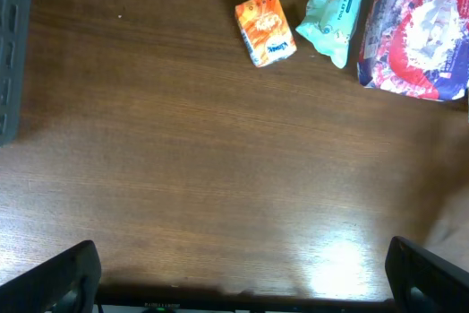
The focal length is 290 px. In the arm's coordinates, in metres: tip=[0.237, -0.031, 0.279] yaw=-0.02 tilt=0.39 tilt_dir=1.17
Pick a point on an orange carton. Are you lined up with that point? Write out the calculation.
Orange carton: at (263, 24)
Where the gripper would land: (210, 156)
Gap right in the image: about 0.063 m
Gap up in the image: about 0.160 m
Image right, in the arm's axes = (cos(yaw), sin(yaw)) = (cos(-0.02), sin(-0.02)) = (1.000, -0.020)
Image up, in the arm's axes = (-sin(yaw), cos(yaw)) = (0.020, 1.000)
Move = gap right * image right + gap up * image up = 0.063 * (1.000, -0.020) + 0.160 * (0.020, 1.000) = (0.066, 0.159) m
Goal = tip + move = (0.237, -0.031) + (0.066, 0.159) = (0.303, 0.128) m
Length of the move = sqrt(0.066^2 + 0.159^2) = 0.172 m
Lined up (within 0.02 m)? 0.172 >= 0.02, so no
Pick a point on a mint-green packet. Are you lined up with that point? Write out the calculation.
Mint-green packet: at (327, 27)
Where the gripper would land: (210, 156)
Gap right in the image: about 0.136 m
Gap up in the image: about 0.157 m
Image right, in the arm's axes = (cos(yaw), sin(yaw)) = (cos(-0.02), sin(-0.02)) = (1.000, -0.020)
Image up, in the arm's axes = (-sin(yaw), cos(yaw)) = (0.020, 1.000)
Move = gap right * image right + gap up * image up = 0.136 * (1.000, -0.020) + 0.157 * (0.020, 1.000) = (0.139, 0.154) m
Goal = tip + move = (0.237, -0.031) + (0.139, 0.154) = (0.376, 0.123) m
Length of the move = sqrt(0.139^2 + 0.154^2) = 0.207 m
Lined up (within 0.02 m)? 0.207 >= 0.02, so no
